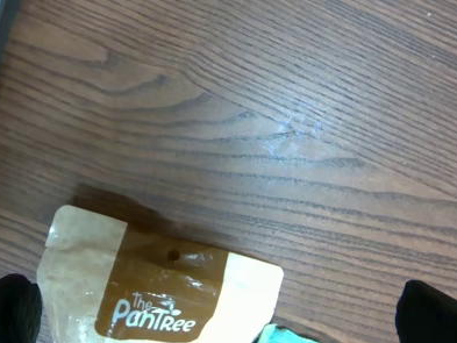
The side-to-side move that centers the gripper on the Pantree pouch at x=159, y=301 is 3.2 centimetres to the left.
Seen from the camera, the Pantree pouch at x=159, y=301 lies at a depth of 22.8 centimetres.
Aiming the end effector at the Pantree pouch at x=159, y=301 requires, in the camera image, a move down.
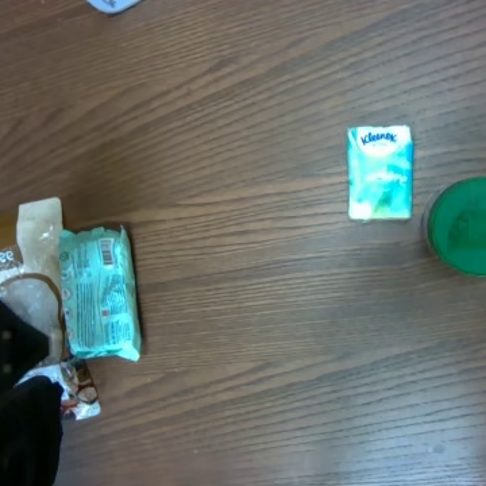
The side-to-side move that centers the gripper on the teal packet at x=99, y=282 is 18.7 centimetres to the left.
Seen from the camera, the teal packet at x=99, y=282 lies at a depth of 42.0 centimetres.
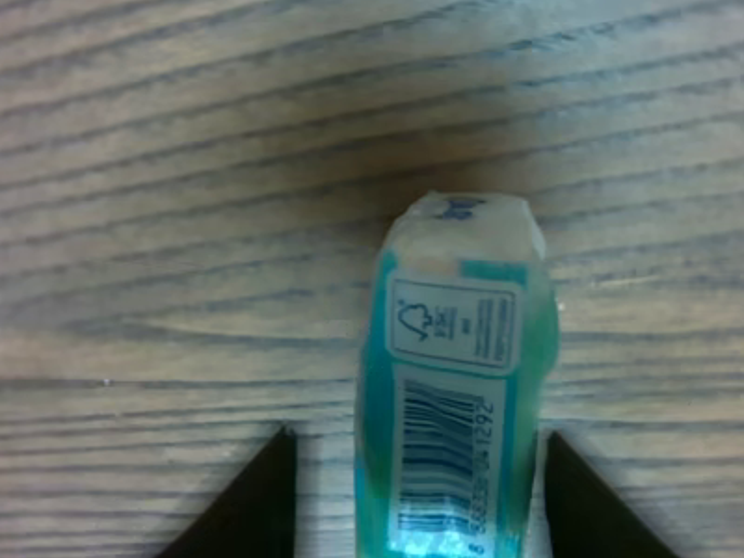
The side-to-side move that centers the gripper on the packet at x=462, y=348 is 0.3 centimetres to the right.
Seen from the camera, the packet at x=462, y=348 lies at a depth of 7.8 centimetres.
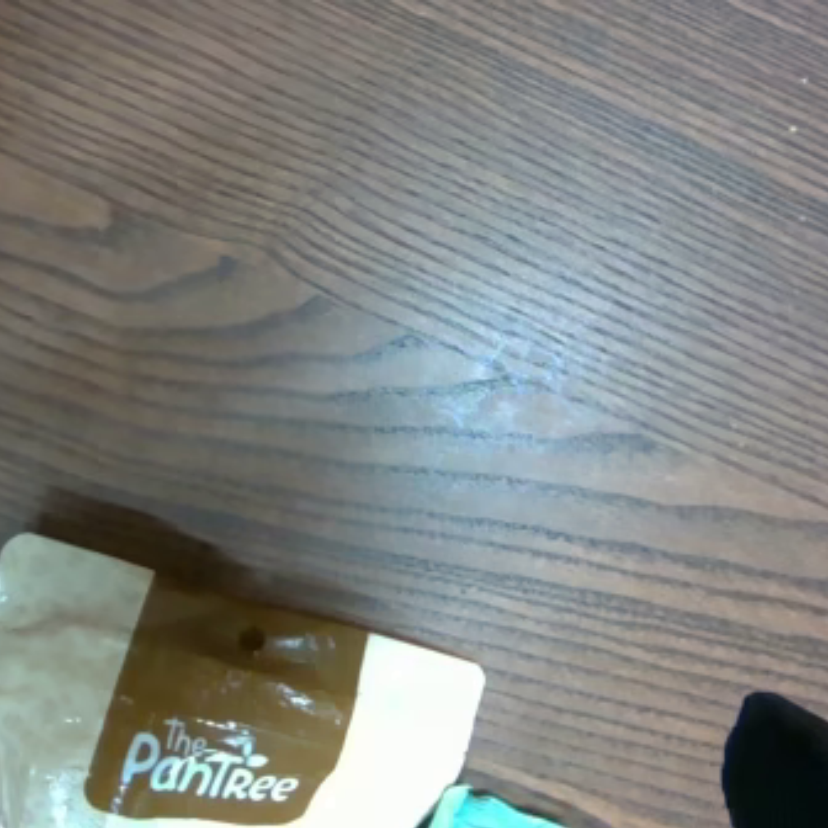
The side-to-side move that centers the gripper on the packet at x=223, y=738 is 3.2 centimetres to the left.
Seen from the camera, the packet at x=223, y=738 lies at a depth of 22.8 centimetres.
